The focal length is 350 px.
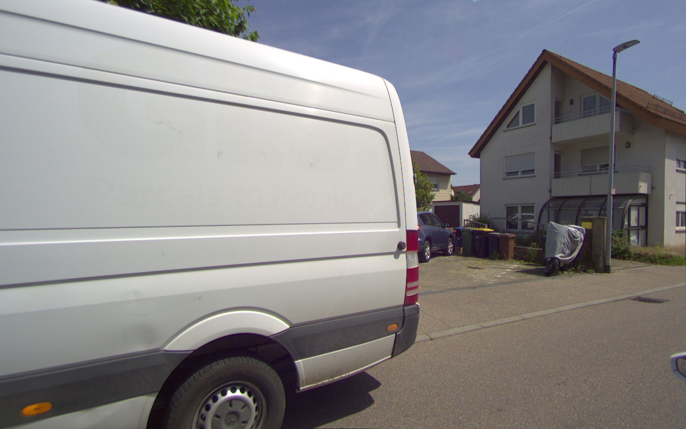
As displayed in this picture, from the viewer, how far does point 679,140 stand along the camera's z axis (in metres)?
16.8

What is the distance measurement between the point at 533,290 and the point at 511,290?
0.52 meters

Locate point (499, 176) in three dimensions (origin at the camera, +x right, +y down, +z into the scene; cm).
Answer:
(916, -231, 2097)

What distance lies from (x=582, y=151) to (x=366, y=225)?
20227 mm

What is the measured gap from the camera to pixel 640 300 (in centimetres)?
674

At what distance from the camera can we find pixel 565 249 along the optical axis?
10038mm

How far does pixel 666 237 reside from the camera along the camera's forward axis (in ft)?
52.8

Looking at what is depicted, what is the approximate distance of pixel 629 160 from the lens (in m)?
16.6

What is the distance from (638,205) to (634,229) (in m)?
1.12

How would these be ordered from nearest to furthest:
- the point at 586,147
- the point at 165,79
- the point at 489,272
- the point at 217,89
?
the point at 165,79 < the point at 217,89 < the point at 489,272 < the point at 586,147

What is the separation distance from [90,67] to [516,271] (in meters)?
10.1

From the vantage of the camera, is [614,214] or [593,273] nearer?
[593,273]

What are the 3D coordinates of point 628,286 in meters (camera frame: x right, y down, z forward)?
(6.46, 1.52, 8.03)

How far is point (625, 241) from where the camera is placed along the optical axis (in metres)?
14.4

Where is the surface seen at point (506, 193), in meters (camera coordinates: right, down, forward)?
(9.40, -1.30, 20.59)

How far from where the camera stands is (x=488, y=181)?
21589 millimetres

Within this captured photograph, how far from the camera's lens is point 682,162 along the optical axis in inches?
676

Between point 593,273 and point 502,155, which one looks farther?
point 502,155

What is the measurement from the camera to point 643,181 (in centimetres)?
1583

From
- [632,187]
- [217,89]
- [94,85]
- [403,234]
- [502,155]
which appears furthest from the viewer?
[502,155]

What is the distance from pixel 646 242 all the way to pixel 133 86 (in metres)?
18.7

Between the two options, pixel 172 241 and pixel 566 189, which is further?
pixel 566 189

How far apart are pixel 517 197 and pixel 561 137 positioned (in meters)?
3.72
